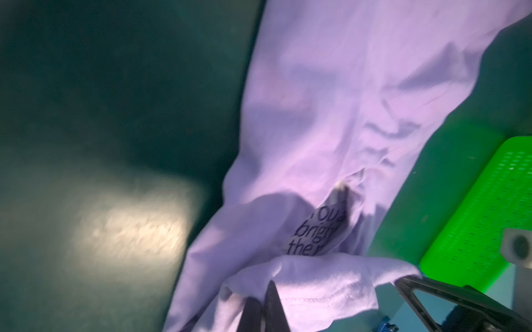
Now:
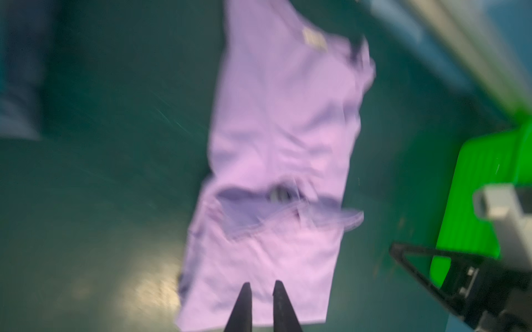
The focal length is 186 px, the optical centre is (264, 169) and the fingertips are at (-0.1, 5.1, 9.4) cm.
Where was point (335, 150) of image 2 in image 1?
[422, 131]
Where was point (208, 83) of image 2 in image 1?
out of view
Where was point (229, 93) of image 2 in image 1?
out of view
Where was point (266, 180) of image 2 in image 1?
[333, 180]
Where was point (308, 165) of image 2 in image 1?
[386, 153]
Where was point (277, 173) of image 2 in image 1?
[350, 168]
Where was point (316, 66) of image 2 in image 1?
out of view
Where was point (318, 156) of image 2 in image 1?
[401, 140]
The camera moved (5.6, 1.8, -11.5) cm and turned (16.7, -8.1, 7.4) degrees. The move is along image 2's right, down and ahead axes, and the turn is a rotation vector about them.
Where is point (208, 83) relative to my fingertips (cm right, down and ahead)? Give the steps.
Same point in image 1: out of view, so can't triangulate
Estimated depth ≈ 21.5 cm
Right of the camera ≈ -6.4 cm
Down from the camera ≈ -9.3 cm
Offset = (right, down, depth) − fingertips = (-6.4, -9.3, 21.5) − (-0.1, 5.1, 9.4) = (-6.3, -14.4, 12.1) cm
Is that point where the fingertips would close? no
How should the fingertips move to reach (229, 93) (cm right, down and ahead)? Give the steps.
Same point in image 1: out of view, so can't triangulate
Estimated depth ≈ 21.5 cm
Right of the camera ≈ -4.0 cm
Down from the camera ≈ -8.2 cm
Offset = (right, down, depth) − fingertips = (-4.0, -8.2, 21.5) − (-0.1, 5.1, 9.4) = (-3.9, -13.3, 12.1) cm
Is that point where the fingertips would close? no
